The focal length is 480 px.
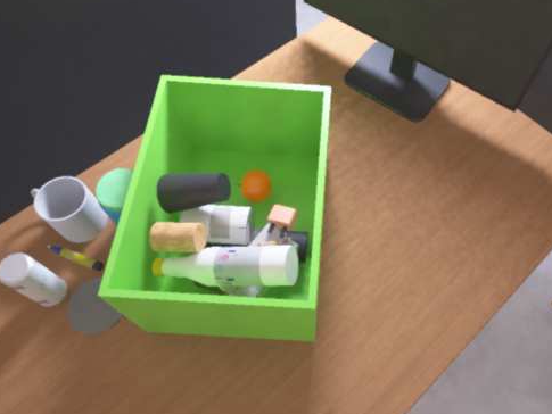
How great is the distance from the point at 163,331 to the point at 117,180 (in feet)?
0.906

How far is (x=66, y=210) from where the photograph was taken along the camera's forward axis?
3.330ft

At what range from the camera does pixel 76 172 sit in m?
1.501

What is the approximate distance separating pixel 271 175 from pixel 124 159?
31.4cm

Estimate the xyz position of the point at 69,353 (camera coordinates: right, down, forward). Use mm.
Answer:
(-352, 253, 891)

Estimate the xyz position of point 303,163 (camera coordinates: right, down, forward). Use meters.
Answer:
(0.060, -0.095, 1.034)

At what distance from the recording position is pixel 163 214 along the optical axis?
909mm

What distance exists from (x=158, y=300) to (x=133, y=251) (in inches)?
4.78

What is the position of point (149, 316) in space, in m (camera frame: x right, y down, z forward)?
(-0.195, 0.172, 0.790)

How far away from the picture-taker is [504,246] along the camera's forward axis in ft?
3.012

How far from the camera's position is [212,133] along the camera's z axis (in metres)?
1.005

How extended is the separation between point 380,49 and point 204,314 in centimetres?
78.1

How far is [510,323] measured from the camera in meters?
1.698

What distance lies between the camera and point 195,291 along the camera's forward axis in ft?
3.021

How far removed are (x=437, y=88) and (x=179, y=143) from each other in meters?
0.604

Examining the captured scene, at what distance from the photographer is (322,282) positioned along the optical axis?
913 millimetres

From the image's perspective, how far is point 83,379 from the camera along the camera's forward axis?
86.9 cm
